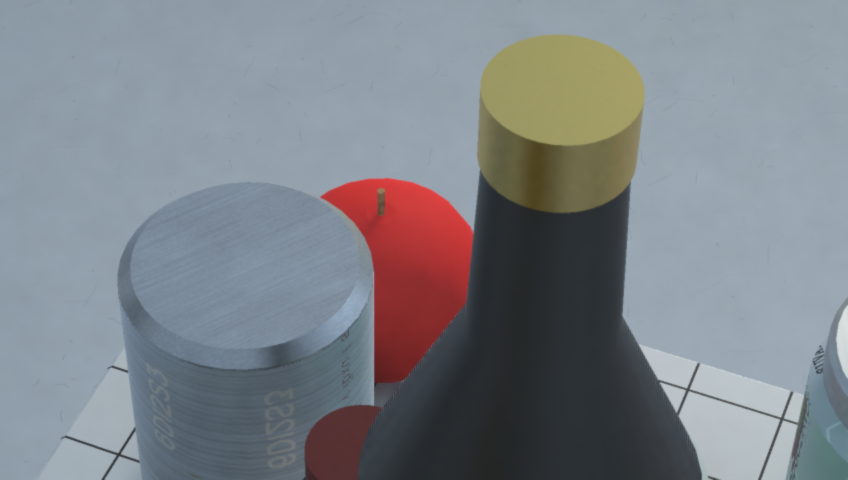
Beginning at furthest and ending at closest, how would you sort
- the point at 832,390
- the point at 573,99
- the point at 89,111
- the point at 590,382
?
the point at 89,111 > the point at 832,390 > the point at 590,382 > the point at 573,99

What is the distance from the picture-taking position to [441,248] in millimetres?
701

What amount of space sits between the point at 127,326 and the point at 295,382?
0.170 ft

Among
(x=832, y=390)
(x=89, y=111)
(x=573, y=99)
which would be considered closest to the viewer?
(x=573, y=99)

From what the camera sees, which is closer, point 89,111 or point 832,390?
point 832,390

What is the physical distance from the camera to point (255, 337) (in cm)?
60.5

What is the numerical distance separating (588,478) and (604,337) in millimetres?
32

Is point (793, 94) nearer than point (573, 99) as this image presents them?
No

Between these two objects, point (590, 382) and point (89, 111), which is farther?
point (89, 111)

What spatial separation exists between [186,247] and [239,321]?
0.033m

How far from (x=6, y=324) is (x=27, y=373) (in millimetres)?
57

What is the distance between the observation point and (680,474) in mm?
462

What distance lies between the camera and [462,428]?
0.440 m

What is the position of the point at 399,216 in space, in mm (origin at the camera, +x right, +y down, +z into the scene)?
(-8, -8, 703)

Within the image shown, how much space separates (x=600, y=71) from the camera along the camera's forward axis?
39.8cm

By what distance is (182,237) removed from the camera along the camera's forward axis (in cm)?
63.1

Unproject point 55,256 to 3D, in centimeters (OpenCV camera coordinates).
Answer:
(-30.7, 1.4, 180.4)

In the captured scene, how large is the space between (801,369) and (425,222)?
3.530 ft

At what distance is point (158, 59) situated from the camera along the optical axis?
1.976 meters

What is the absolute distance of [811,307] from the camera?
1777mm

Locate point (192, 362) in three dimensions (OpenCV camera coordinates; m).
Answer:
(-0.064, 0.034, 0.603)

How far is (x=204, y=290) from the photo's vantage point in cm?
61.7

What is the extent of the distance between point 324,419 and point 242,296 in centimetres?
6.0
